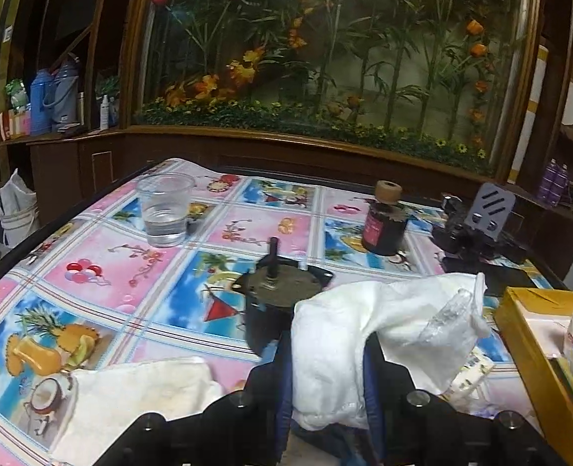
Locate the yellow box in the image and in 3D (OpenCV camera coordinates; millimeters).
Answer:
[525,348], at (224, 107, 210)

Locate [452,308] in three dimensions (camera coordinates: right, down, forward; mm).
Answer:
(63, 28, 102)

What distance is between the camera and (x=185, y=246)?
0.367 m

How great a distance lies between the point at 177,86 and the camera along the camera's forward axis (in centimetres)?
126.3

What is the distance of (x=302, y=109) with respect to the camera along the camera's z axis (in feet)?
4.188

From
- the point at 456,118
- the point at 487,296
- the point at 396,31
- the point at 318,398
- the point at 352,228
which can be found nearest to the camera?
the point at 318,398

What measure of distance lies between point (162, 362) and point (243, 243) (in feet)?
0.666

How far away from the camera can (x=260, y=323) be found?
0.692 ft

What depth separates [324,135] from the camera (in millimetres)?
1283

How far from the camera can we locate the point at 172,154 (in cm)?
130.5

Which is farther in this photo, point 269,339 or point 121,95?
point 121,95

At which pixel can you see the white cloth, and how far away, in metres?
[356, 343], 0.104 metres

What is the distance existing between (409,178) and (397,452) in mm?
1330

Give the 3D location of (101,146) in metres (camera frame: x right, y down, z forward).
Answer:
(-0.902, -0.428, 1.249)

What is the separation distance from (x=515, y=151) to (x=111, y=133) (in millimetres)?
1921

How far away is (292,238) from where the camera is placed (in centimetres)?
41.2

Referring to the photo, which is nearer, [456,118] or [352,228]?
[352,228]

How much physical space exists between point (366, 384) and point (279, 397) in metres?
0.030

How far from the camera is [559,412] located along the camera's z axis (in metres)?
0.135
